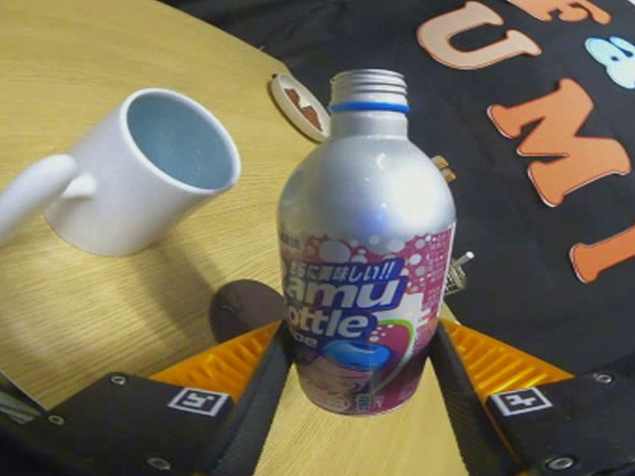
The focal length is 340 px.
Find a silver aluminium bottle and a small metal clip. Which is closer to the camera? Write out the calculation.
Silver aluminium bottle: pixel (365, 215), depth ≈ 10.1 cm
Small metal clip: pixel (457, 270), depth ≈ 65.2 cm
Comparison: 10.1 < 65.2
Closer: silver aluminium bottle
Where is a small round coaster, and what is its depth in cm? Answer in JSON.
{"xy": [299, 105], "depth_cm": 64.5}
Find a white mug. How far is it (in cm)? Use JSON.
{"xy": [134, 172], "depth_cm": 13.2}
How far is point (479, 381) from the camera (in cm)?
9.2
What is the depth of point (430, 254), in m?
0.111
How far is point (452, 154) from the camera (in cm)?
85.9
